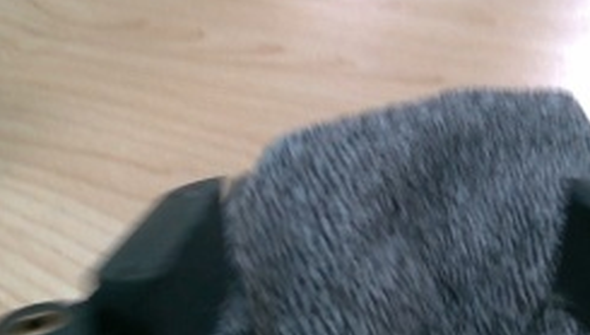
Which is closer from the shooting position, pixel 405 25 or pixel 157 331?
pixel 157 331

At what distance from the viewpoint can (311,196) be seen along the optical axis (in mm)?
145

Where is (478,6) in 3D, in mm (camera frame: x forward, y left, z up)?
(283, -102, 90)

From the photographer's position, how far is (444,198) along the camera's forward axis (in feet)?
0.494

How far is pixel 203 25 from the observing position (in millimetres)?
305

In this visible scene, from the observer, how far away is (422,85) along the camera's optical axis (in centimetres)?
24.0

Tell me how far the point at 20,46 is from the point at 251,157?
177mm

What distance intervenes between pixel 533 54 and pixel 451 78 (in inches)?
1.76

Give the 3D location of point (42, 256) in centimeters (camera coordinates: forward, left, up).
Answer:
(20.1, 9.2, -3.3)

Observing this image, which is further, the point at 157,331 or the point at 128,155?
the point at 128,155

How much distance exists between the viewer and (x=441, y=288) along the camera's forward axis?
0.139 meters

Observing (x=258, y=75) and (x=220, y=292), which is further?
(x=258, y=75)

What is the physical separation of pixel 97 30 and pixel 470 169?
0.246 metres

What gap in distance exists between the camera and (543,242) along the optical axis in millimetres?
134

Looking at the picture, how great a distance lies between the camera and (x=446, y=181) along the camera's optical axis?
15.3cm

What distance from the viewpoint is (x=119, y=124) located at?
251mm

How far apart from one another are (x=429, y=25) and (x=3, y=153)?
215 millimetres
